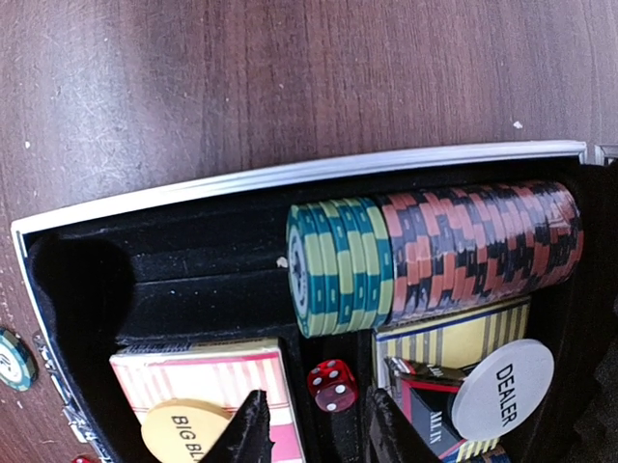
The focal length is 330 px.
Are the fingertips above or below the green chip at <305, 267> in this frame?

Below.

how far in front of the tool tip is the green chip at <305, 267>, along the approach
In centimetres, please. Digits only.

1.0

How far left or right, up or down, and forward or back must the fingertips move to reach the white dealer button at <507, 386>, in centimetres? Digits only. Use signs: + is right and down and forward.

(7.0, 0.6, 0.4)

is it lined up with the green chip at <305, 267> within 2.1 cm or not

Nope.

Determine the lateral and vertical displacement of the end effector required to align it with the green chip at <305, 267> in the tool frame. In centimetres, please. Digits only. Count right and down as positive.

(-0.4, -4.4)

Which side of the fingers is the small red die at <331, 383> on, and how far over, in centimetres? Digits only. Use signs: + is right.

0.5

